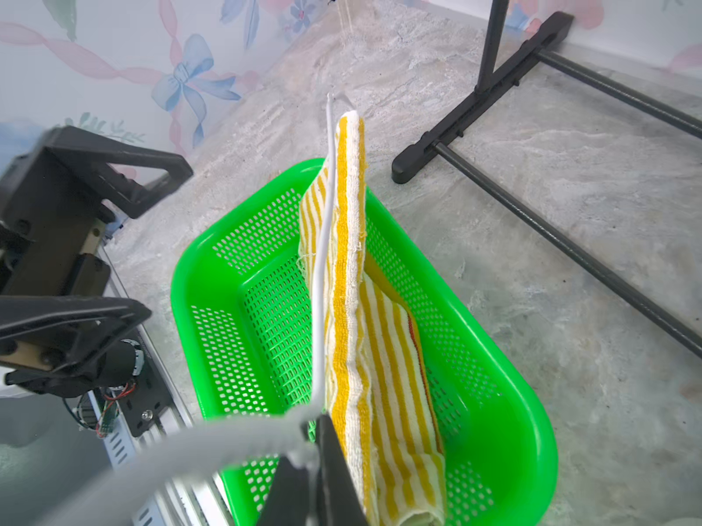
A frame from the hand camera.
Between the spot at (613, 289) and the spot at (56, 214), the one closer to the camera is the spot at (56, 214).
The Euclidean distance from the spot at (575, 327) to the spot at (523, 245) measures 4 inches.
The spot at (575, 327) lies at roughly 13 inches from the camera.
